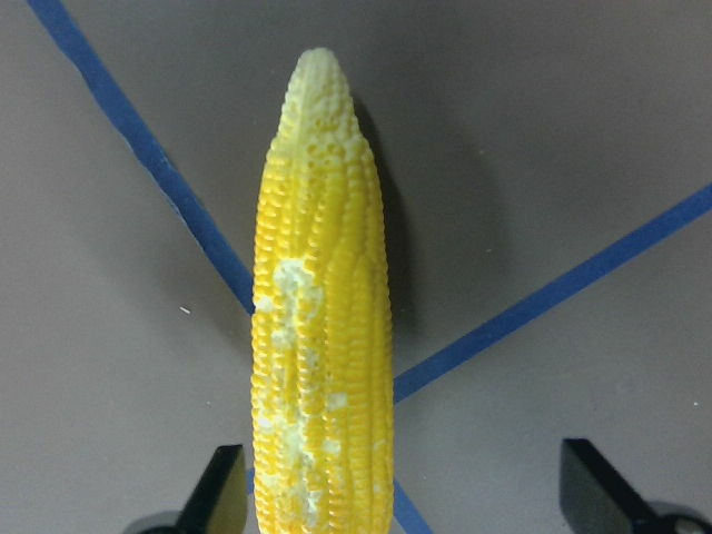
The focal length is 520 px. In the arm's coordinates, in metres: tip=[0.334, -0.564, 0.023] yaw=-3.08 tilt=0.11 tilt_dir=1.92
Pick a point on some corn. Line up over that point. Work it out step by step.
Corn: pixel (323, 375)
Going straight down, the gripper lands at: (395, 433)
Gap right in the image ≈ -0.023 m
Gap up in the image ≈ 0.024 m
Image right, in the arm's axes = (cos(yaw), sin(yaw)) = (cos(-3.08), sin(-3.08)) = (-0.998, -0.062)
Image up, in the arm's axes = (-sin(yaw), cos(yaw)) = (0.062, -0.998)
Move = gap right × image right + gap up × image up = -0.023 × (-0.998, -0.062) + 0.024 × (0.062, -0.998) = (0.024, -0.023) m
New position = tip + move = (0.334, -0.564) + (0.024, -0.023) = (0.358, -0.587) m
Length of the move = √(0.024² + (-0.023)²) = 0.033 m
Lined up before moving (within 0.02 m)? 0.033 ≥ 0.02, so no
